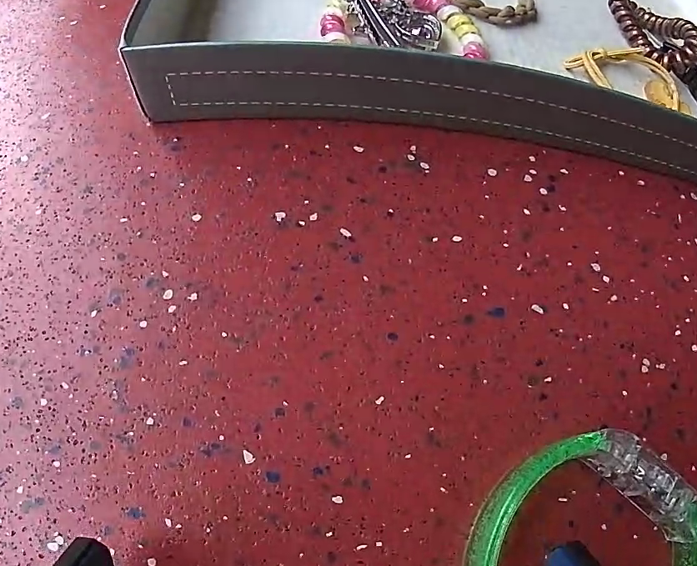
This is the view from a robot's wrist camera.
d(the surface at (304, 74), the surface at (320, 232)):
49 mm
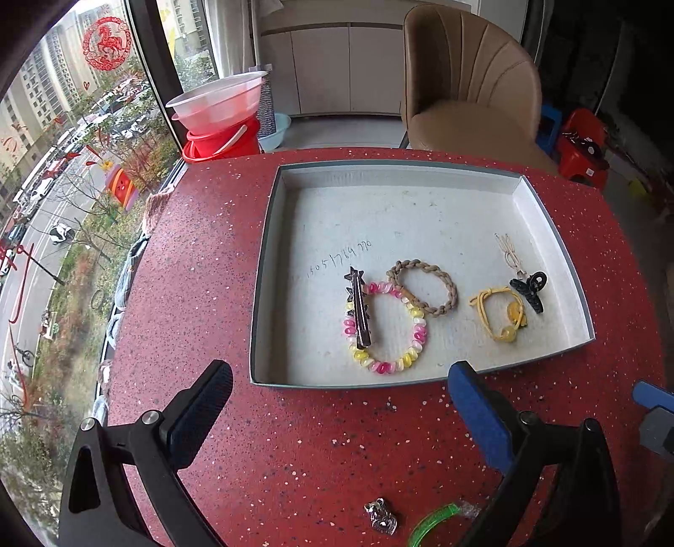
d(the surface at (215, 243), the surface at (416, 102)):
666 mm
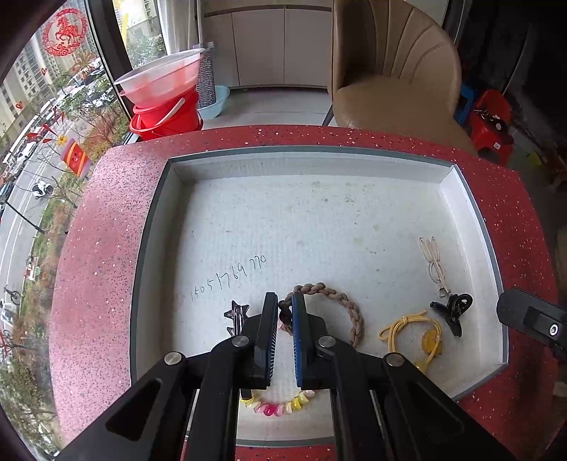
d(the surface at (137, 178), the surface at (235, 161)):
131 mm
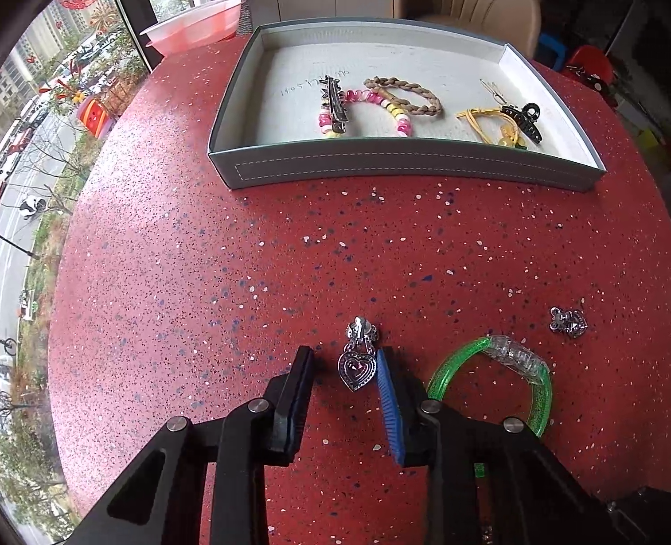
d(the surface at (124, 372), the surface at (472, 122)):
289 mm
